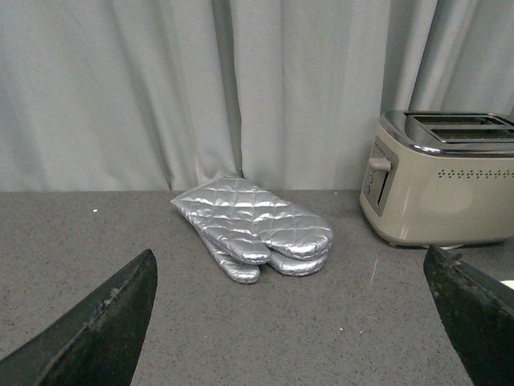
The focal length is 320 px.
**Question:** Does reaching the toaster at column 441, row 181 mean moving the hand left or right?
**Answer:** Right

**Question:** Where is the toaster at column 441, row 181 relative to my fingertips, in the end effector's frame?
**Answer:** Right 9.9 inches, down 5.5 inches and forward 12.7 inches

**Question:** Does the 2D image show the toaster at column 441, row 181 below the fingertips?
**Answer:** No

